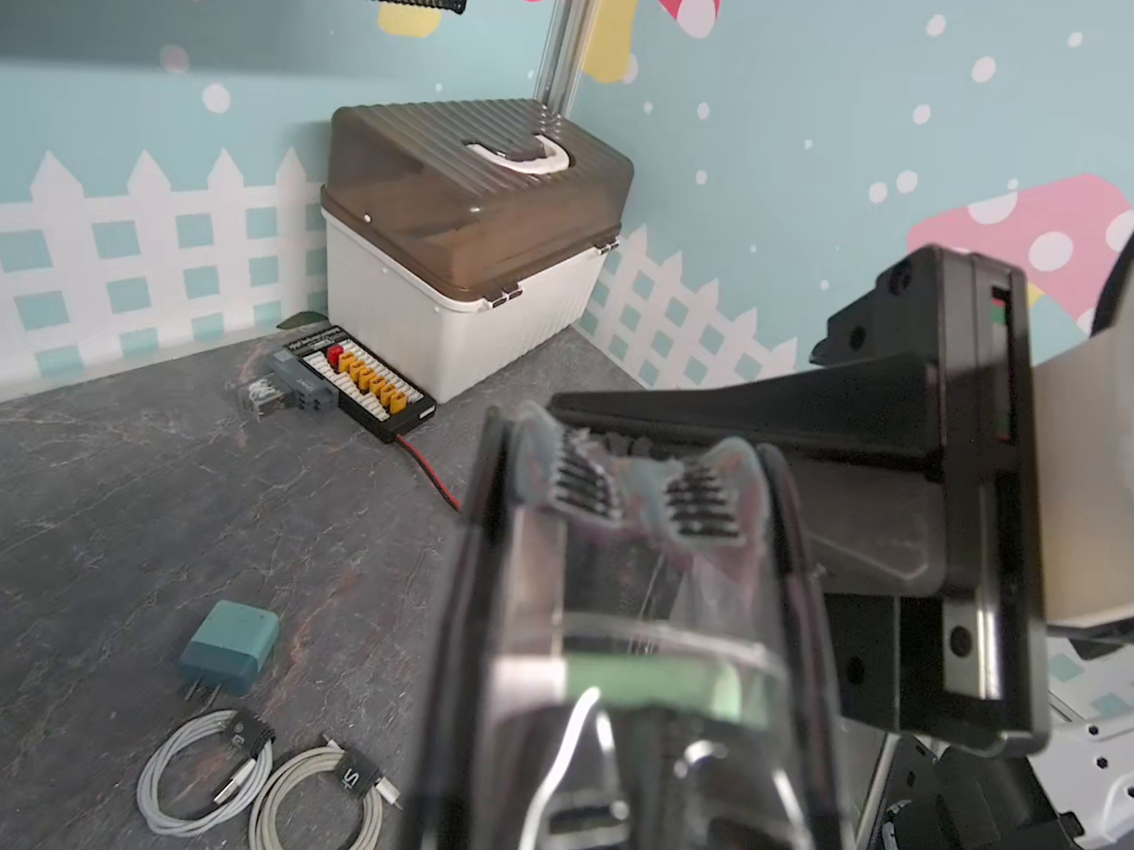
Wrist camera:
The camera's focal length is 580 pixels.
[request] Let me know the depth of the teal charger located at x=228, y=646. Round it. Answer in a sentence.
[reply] Seen from the camera, the teal charger located at x=228, y=646 lies at a depth of 37 cm.
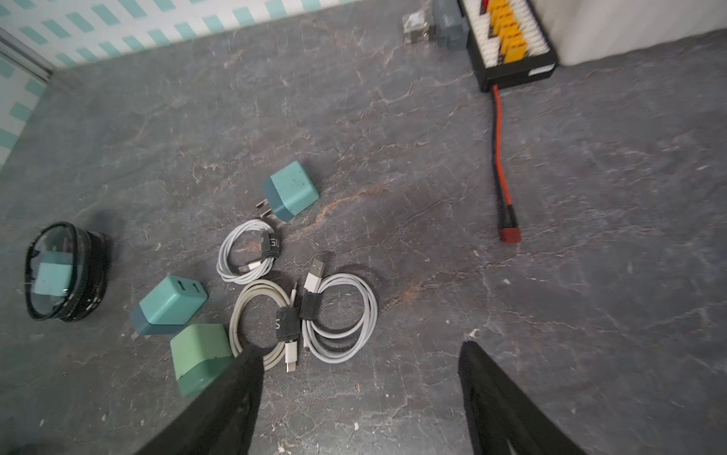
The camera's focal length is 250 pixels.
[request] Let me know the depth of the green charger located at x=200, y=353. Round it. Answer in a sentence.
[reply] Seen from the camera, the green charger located at x=200, y=353 lies at a depth of 21 cm.
